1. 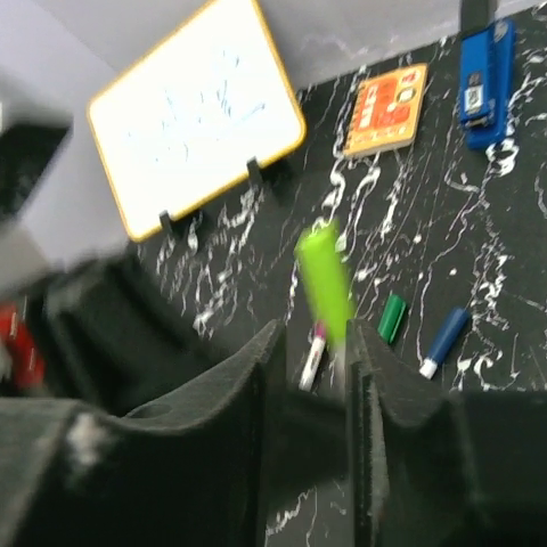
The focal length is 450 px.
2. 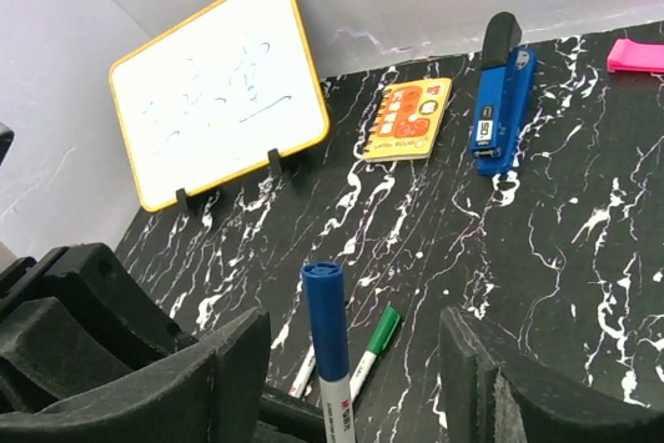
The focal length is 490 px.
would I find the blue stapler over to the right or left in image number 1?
right
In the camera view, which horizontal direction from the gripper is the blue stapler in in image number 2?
right
